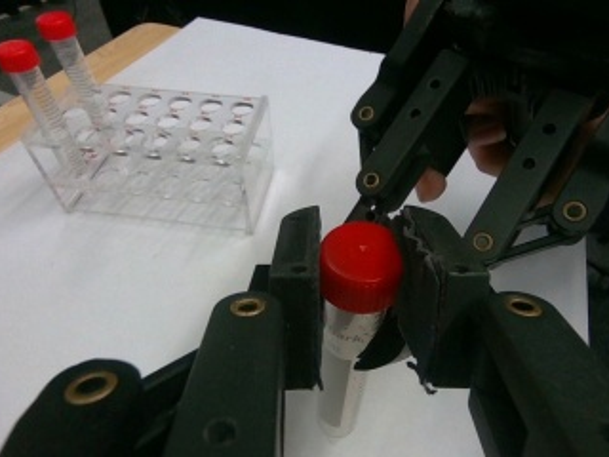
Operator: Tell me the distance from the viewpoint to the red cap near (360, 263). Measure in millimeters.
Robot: 84 millimeters
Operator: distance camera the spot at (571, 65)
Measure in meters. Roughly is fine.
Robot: 0.10 meters
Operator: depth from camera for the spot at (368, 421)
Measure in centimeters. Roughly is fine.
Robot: 23 centimeters
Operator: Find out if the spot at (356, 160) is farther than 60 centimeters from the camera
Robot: No
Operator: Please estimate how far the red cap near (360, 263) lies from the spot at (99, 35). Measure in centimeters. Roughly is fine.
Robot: 223 centimeters
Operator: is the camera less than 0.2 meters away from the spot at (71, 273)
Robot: No
